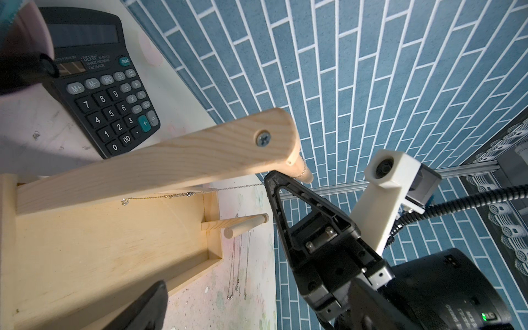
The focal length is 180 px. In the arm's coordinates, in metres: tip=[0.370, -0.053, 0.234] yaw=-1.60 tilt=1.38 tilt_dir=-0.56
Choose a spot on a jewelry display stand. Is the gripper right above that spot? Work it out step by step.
Jewelry display stand: pixel (88, 248)
Spot straight below the gripper: (25, 288)
Error right in the image ≈ 0.035 m
Error up in the image ≈ 0.038 m
Image right, in the arm's axes = (cos(yaw), sin(yaw)) = (cos(-1.60), sin(-1.60)) = (-0.029, -1.000)
Image up, in the arm's axes = (-sin(yaw), cos(yaw)) = (1.000, -0.029)
Move = error right × image right + error up × image up = 0.035 × (-0.029, -1.000) + 0.038 × (1.000, -0.029) = (0.037, -0.036) m
Goal = tip + move = (0.370, -0.053) + (0.037, -0.036) = (0.407, -0.089) m
Distance to move = √(0.037² + (-0.036)²) = 0.052 m
Lined up (within 0.02 m)? 0.052 ≥ 0.02, so no
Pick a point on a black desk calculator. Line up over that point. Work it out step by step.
Black desk calculator: pixel (98, 88)
Spot straight below the gripper: (25, 288)
Error right in the image ≈ -0.038 m, ignoring height (the point only appears right of the landing spot because of the viewpoint)
Error up in the image ≈ 0.198 m
Image right, in the arm's axes = (cos(yaw), sin(yaw)) = (cos(-1.60), sin(-1.60)) = (-0.029, -1.000)
Image up, in the arm's axes = (-sin(yaw), cos(yaw)) = (1.000, -0.029)
Move = error right × image right + error up × image up = -0.038 × (-0.029, -1.000) + 0.198 × (1.000, -0.029) = (0.199, 0.032) m
Goal = tip + move = (0.370, -0.053) + (0.199, 0.032) = (0.569, -0.021) m
Distance to move = √(0.199² + 0.032²) = 0.202 m
Lined up already (within 0.02 m)? 0.202 ≥ 0.02, so no
